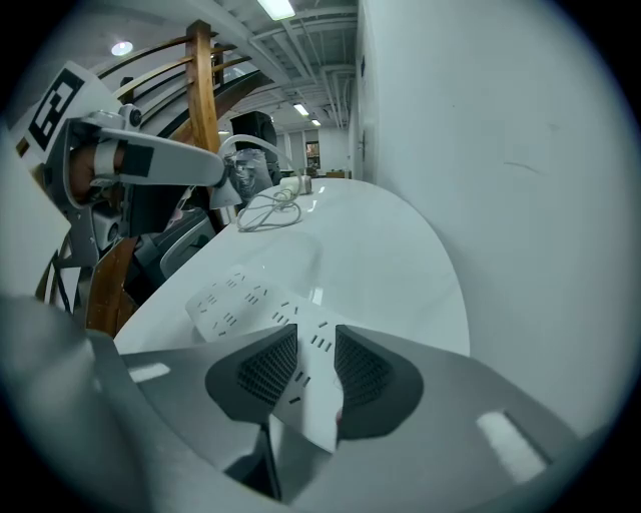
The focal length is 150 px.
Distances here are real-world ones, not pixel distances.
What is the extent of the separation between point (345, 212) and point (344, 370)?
34.8cm

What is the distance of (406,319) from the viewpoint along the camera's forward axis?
14.1 centimetres

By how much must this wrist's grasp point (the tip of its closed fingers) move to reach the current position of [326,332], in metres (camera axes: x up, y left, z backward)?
(-0.016, -0.014, -0.018)

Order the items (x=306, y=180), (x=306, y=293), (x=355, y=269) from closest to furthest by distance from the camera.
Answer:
(x=306, y=293) < (x=355, y=269) < (x=306, y=180)

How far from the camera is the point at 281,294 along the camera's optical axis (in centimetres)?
14.8

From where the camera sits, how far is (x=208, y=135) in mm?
807

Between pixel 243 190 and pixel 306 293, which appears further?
pixel 243 190

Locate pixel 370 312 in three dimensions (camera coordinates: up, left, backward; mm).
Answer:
(-64, -56, -154)

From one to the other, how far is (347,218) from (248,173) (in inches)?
60.28

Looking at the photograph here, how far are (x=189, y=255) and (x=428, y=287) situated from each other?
46.10 inches

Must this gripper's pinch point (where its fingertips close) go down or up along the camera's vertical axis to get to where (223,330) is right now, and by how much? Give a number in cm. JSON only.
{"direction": "down", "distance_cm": 2.3}

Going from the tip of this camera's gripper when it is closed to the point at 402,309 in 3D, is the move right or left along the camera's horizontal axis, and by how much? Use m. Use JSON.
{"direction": "right", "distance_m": 0.100}

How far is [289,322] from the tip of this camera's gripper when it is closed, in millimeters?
33

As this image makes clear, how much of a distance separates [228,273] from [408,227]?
1.099 feet

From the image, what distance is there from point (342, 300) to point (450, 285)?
150 millimetres

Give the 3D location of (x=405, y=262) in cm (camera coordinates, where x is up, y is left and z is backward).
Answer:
(-1.3, -13.1, -21.2)

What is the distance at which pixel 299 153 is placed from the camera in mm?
4002

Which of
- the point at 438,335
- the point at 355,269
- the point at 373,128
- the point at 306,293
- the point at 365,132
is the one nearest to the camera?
the point at 438,335

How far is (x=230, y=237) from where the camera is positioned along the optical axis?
33.4cm

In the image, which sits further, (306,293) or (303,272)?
(303,272)

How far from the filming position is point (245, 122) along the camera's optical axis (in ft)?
5.456

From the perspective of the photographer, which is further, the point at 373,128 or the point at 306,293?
the point at 373,128

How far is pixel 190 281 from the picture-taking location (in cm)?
21.8

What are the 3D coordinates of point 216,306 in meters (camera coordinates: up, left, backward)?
(-0.055, 0.105, -0.137)

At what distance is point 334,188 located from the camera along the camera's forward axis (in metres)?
0.610

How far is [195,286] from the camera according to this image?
0.207 metres

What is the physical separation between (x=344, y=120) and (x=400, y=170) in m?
4.556
